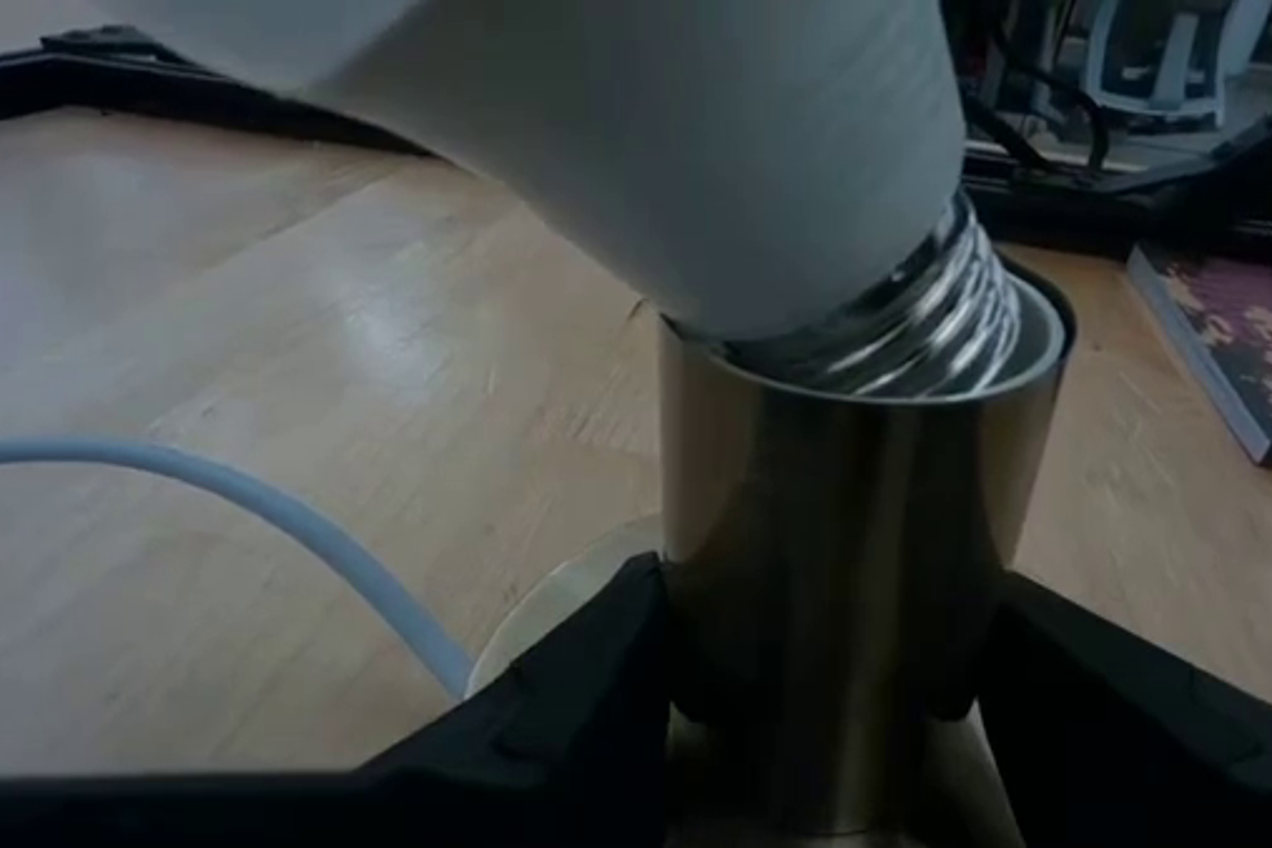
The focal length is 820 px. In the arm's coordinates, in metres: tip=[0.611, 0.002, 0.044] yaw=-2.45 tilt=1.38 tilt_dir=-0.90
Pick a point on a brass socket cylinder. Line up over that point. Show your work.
Brass socket cylinder: at (846, 503)
Spot straight below the gripper: (791, 761)
Gap right in the picture ≈ -0.006 m, after correcting for the viewing angle (in raw pixels, the point is right of the landing spot)
Gap up in the picture ≈ -0.028 m, after correcting for the viewing angle (in raw pixels, the point is above the landing spot)
Picture right, in the arm's axes = (cos(yaw), sin(yaw)) = (cos(-2.45), sin(-2.45)) = (-0.770, -0.638)
Picture up, in the arm's axes = (-sin(yaw), cos(yaw)) = (0.638, -0.770)
Move = gap right · picture right + gap up · picture up = -0.006 · (-0.770, -0.638) + (-0.028) · (0.638, -0.770) = (-0.013, 0.025) m
New position = tip + move = (0.611, 0.002) + (-0.013, 0.025) = (0.598, 0.027) m
Distance to move = √((-0.013)² + 0.025²) = 0.028 m
Already lined up (within 0.02 m)? 0.028 ≥ 0.02, so no
